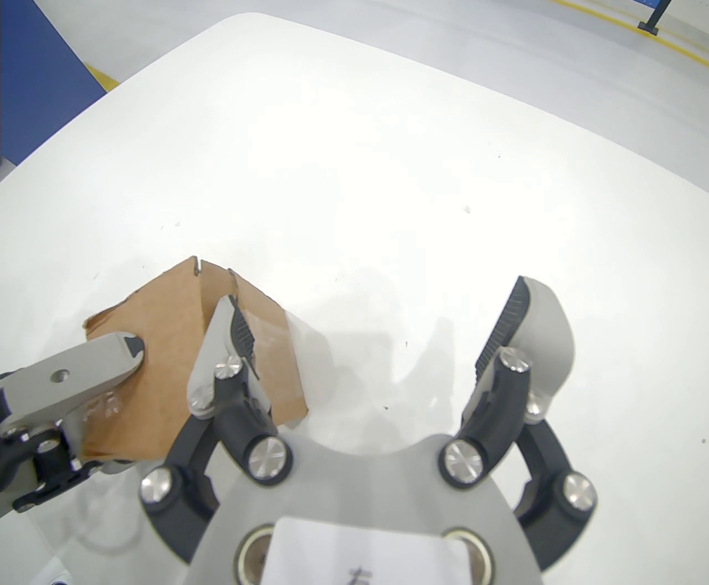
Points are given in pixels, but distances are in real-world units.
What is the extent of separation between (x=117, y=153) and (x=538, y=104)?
1.704 m

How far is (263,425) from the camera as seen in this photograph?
69 mm

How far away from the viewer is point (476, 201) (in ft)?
0.833

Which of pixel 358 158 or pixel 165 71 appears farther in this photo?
pixel 165 71

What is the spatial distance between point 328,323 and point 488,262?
144 mm

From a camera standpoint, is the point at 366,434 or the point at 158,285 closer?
the point at 158,285

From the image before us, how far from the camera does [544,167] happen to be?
0.269 m

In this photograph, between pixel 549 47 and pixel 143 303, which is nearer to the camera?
pixel 143 303

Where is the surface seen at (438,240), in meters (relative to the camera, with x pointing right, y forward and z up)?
(0.067, 0.238, 0.036)

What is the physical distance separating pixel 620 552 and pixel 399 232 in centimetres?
27.1

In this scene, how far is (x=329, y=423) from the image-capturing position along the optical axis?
18.2cm

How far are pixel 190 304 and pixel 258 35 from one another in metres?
0.487

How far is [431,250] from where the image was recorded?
23.4 cm

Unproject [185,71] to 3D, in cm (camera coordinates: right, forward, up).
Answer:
(-26.3, 35.7, 30.5)

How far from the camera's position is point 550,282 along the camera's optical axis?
220 mm

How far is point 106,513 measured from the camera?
6.19 inches

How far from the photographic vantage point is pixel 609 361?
0.638 feet

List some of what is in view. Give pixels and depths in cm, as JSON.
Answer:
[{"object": "carton", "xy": [161, 343], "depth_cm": 11.3}]
